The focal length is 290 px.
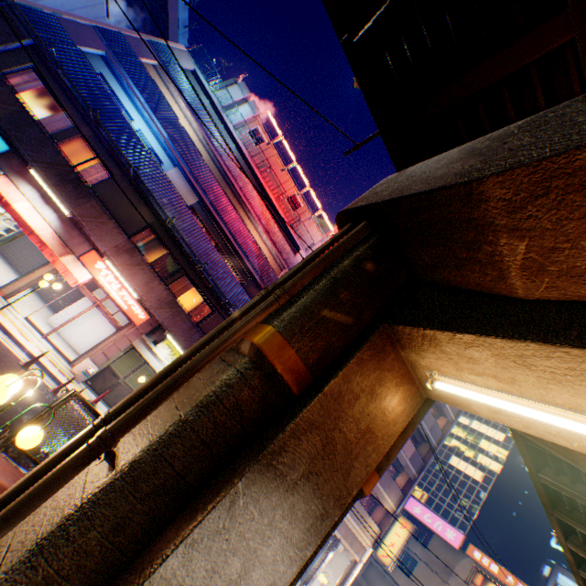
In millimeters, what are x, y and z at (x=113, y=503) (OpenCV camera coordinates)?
(-1819, 2125, 2963)

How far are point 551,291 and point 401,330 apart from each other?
5.47ft

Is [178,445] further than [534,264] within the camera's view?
Yes

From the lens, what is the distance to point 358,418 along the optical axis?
13.1 feet

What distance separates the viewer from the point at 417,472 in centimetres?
2456

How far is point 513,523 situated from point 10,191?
240 ft

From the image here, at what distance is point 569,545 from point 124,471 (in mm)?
14149

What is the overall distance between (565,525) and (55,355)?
20.3 metres

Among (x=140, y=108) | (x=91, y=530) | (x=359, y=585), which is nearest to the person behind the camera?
(x=91, y=530)

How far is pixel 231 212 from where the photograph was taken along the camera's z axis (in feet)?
61.5

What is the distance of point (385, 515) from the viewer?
2328cm

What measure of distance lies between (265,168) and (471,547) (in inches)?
1515

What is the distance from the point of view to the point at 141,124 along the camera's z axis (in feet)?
54.2

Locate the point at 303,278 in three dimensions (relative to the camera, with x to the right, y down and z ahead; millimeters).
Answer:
(157, -212, 4379)

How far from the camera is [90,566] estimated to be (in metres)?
2.83

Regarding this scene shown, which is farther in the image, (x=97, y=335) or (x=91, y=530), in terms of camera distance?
(x=97, y=335)

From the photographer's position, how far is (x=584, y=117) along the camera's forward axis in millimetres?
2668

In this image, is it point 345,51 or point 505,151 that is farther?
point 345,51

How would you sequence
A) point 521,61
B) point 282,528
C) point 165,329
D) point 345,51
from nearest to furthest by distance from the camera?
point 282,528 → point 521,61 → point 345,51 → point 165,329

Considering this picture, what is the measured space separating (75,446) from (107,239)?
39.3 ft

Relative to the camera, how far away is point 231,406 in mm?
3527

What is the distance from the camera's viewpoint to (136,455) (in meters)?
3.19

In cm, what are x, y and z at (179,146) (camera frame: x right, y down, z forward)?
(-650, -845, 1684)
